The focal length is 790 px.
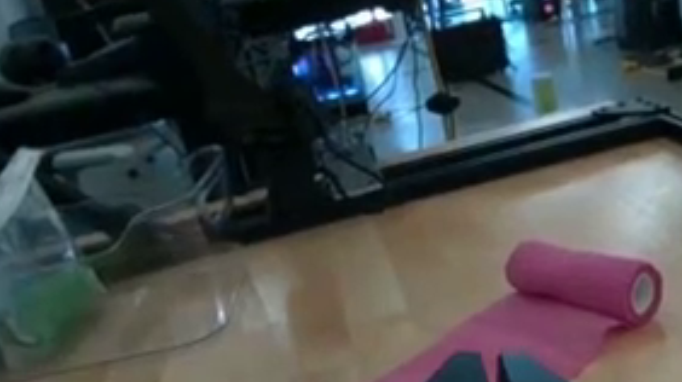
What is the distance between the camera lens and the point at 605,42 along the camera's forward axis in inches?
192.68

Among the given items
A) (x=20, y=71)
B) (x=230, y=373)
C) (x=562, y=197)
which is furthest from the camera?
(x=20, y=71)

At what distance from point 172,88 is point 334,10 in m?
0.249

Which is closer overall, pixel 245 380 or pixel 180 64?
pixel 245 380

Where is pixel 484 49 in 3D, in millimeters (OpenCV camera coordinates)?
(836, -810, 4522)

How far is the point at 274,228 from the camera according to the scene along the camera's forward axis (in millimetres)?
743

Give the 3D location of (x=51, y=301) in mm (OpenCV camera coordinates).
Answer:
(-220, 85, 615)

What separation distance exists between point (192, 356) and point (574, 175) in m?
0.375

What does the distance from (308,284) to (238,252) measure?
0.126 meters

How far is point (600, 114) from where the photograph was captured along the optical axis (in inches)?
31.70

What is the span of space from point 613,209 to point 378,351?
9.58 inches

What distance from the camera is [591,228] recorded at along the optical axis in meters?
0.583

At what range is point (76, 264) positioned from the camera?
25.90 inches

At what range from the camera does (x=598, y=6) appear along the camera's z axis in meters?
4.882

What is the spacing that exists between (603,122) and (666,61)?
4025 mm

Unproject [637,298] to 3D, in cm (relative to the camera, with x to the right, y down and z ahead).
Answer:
(16.8, 6.1, 42.9)

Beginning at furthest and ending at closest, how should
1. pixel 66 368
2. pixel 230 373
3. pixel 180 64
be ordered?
pixel 180 64
pixel 66 368
pixel 230 373

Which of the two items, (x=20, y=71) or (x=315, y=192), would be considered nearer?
(x=315, y=192)

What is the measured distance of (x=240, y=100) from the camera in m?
0.712

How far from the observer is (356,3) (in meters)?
1.121

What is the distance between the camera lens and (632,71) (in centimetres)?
435.0

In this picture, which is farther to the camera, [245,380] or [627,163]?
[627,163]

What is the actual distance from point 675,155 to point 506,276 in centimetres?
27.6
